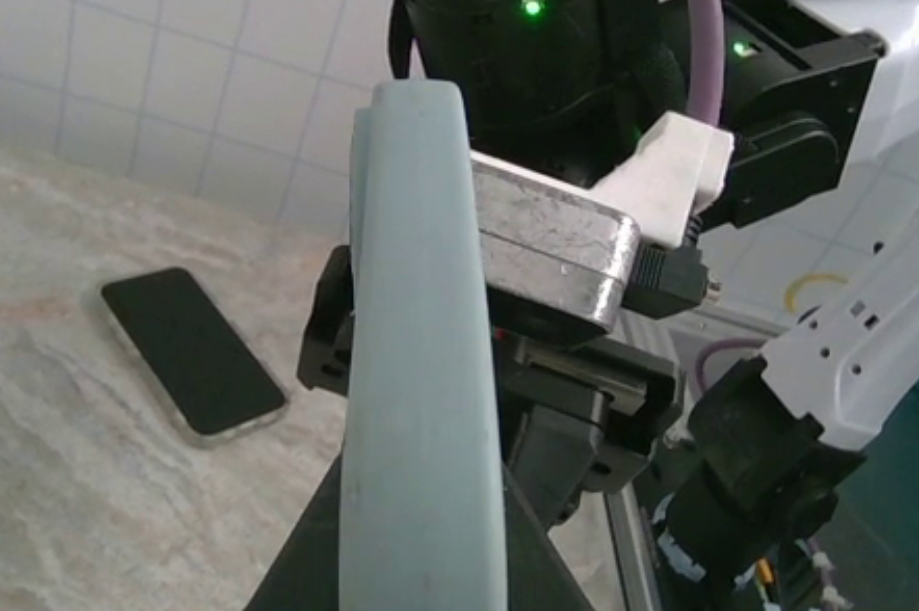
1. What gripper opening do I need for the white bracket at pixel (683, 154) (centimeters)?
2.0cm.
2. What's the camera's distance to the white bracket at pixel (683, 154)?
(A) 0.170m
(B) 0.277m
(A) 0.170m
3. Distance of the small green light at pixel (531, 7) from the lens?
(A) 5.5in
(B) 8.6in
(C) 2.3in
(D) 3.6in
(B) 8.6in
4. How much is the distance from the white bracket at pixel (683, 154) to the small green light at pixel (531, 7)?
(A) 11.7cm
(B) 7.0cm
(B) 7.0cm
